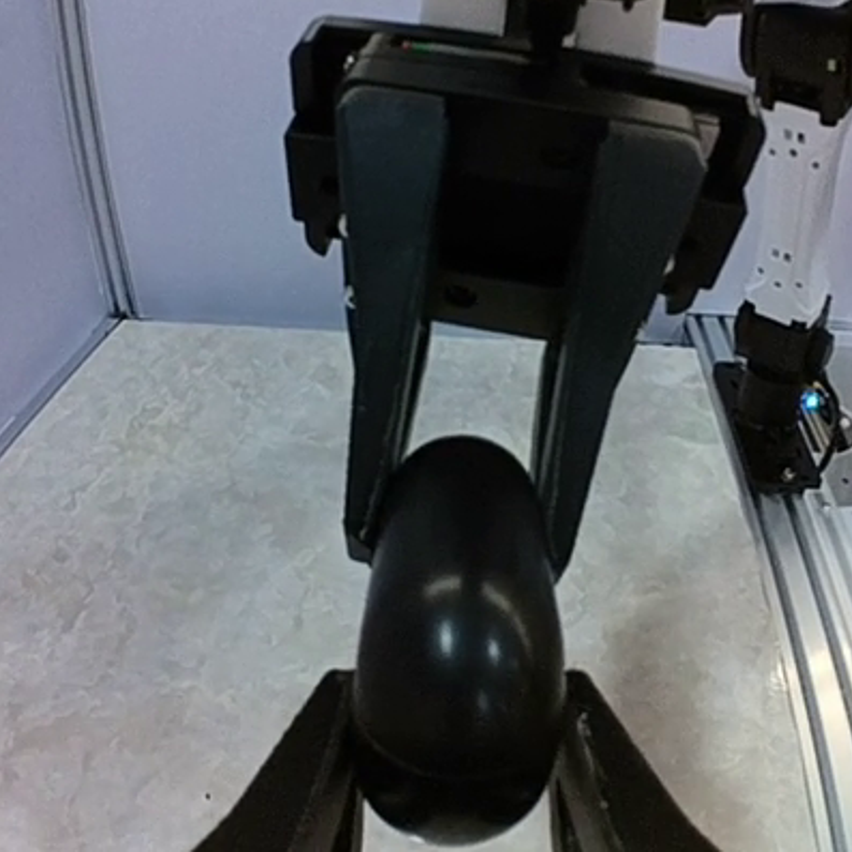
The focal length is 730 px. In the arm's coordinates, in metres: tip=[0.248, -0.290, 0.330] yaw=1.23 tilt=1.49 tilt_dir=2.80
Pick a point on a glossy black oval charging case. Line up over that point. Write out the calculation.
Glossy black oval charging case: pixel (460, 638)
Where the gripper would land: (456, 704)
Error right in the picture ≈ 0.000 m
Error up in the picture ≈ -0.006 m, after correcting for the viewing angle (in raw pixels, the point is above the landing spot)
Picture right, in the arm's axes = (cos(yaw), sin(yaw)) = (cos(1.23), sin(1.23)) = (0.334, 0.942)
Picture up, in the arm's axes = (-sin(yaw), cos(yaw)) = (-0.942, 0.334)
Move = error right * picture right + error up * picture up = 0.000 * (0.334, 0.942) + (-0.006) * (-0.942, 0.334) = (0.006, -0.002) m
Target = tip + move = (0.248, -0.290) + (0.006, -0.002) = (0.254, -0.292) m
Length of the move = sqrt(0.006^2 + (-0.002)^2) = 0.006 m
Lined up before the move (within 0.02 m)? 0.006 < 0.02, so yes
